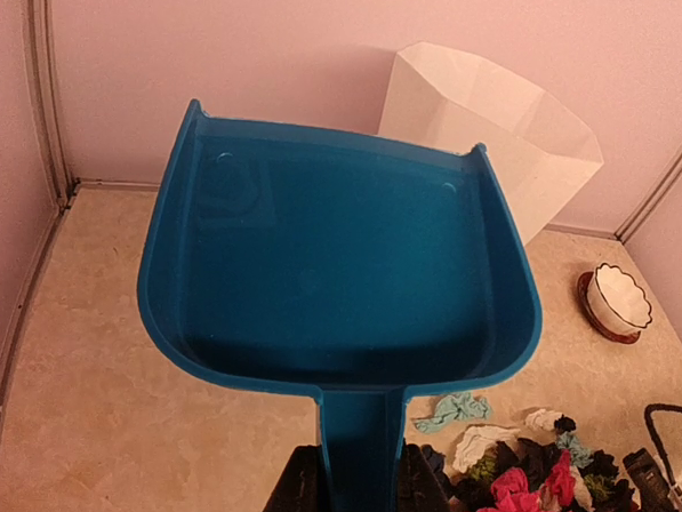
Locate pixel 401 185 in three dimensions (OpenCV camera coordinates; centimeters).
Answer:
(2.3, -2.6, 14.9)

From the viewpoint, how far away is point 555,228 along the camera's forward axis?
0.78 meters

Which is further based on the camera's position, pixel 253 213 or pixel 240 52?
pixel 240 52

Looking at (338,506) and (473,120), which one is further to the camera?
(473,120)

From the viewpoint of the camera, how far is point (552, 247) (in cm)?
70.5

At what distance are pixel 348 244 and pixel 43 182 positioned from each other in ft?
1.82

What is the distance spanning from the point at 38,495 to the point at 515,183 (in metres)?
0.50

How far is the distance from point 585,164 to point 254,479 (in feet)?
1.31

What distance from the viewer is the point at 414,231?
0.14 meters

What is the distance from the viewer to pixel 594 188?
726mm

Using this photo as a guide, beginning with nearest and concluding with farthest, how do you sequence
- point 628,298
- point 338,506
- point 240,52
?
point 338,506
point 240,52
point 628,298

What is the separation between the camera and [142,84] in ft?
1.48

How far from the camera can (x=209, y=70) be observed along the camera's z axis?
0.46 meters

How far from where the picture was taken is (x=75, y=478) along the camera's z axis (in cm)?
27.4

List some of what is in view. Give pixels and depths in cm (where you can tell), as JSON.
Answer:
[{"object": "tall white bin", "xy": [498, 125]}, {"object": "blue dustpan", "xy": [339, 274], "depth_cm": 12.6}, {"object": "white scalloped bowl", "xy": [618, 300]}]

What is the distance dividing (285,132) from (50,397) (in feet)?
1.21

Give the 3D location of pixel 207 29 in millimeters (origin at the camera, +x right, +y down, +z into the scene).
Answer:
(-163, -275, 419)

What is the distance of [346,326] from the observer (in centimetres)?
11.9
